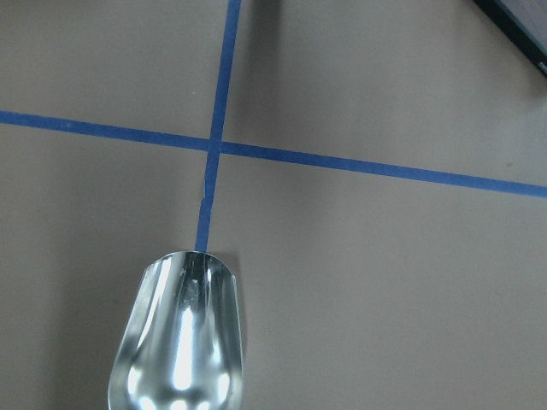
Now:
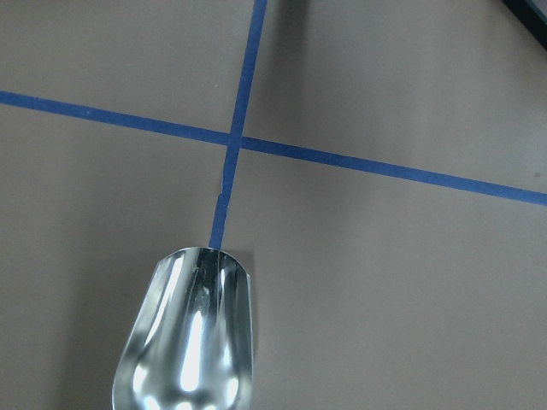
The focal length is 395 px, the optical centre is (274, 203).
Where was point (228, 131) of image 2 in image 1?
[208, 137]
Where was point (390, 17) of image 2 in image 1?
[361, 17]
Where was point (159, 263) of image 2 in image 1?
[147, 269]
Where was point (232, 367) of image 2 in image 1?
[222, 364]
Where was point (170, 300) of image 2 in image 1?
[159, 303]
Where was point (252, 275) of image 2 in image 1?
[238, 276]
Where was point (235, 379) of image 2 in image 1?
[226, 375]
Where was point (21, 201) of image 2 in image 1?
[9, 215]
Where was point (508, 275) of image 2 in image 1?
[484, 263]
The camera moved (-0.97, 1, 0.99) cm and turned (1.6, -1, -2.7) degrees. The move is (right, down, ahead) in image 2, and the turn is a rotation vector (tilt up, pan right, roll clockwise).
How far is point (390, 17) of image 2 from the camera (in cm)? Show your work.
Match in image 1: (361, 17)
Lens distortion: small
Corrected for the turn = (361, 17) rotated by (-1.6, 1, 2.7) degrees = (375, 34)
Parallax in y = 34 − 17 = 17 px
Pixels from centre = 34 − 203 = -169 px
Depth = (focal length × move down − pixels from centre × move ahead) ÷ parallax = (395 × 1 − (-169) × 0.99) ÷ 17 = (395 − (-167.31)) ÷ 17 = 562.31 ÷ 17 = 33.1 cm
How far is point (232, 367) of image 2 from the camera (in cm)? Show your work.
Match in image 1: (222, 364)
Lens distortion: small
Corrected for the turn = (222, 364) rotated by (-1.6, 1, 2.7) degrees = (221, 374)
Parallax in x = 221 − 232 = -11 px
Pixels from centre = 221 − 274 = -53 px
Depth = (focal length × move right − pixels from centre × move ahead) ÷ parallax = (395 × (-0.97) − (-53) × 0.99) ÷ (-11) = (-383.15 − (-52.47)) ÷ (-11) = -330.68 ÷ (-11) = 30.1 cm
